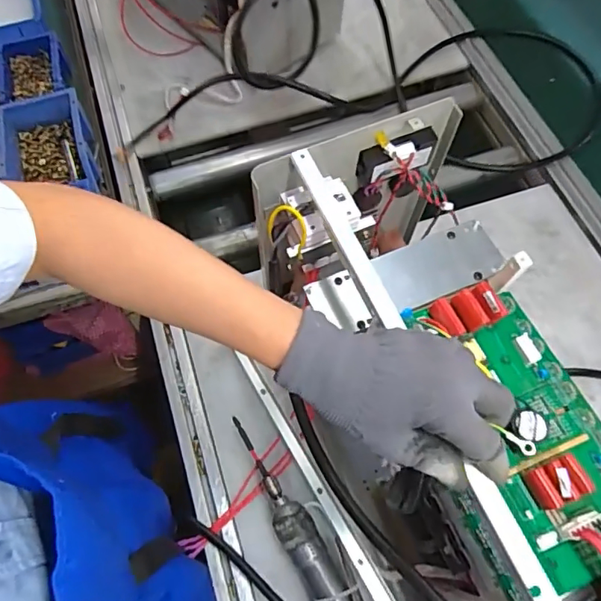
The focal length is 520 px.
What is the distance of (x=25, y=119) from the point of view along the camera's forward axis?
74.4cm

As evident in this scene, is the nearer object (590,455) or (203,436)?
(590,455)

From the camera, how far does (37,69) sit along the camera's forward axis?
2.651 feet

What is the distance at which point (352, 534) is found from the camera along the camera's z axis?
0.58 meters

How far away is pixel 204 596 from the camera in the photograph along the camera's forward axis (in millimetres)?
522

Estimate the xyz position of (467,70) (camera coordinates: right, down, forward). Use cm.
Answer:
(28.7, -40.0, 91.3)

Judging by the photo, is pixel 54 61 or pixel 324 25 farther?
pixel 324 25

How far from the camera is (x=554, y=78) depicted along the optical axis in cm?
89.5

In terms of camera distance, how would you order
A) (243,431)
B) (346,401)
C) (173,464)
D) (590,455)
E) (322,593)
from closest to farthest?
(346,401) → (590,455) → (322,593) → (243,431) → (173,464)

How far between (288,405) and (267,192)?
0.939 feet

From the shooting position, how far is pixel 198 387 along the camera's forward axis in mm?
664

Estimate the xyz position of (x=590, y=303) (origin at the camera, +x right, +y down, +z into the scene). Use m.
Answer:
(0.389, 0.003, 0.740)

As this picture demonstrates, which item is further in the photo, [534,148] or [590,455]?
[534,148]

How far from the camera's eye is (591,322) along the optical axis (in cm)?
73.1

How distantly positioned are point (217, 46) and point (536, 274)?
639mm

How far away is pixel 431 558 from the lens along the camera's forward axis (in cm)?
53.8

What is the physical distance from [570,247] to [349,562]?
51.9 cm

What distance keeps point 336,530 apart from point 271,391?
17.1cm

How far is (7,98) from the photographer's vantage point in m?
0.76

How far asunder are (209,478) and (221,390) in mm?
108

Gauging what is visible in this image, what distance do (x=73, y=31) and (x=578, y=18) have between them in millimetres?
999

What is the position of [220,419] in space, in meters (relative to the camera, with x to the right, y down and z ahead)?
(-0.103, 0.151, 0.655)

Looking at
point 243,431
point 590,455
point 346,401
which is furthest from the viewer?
point 243,431
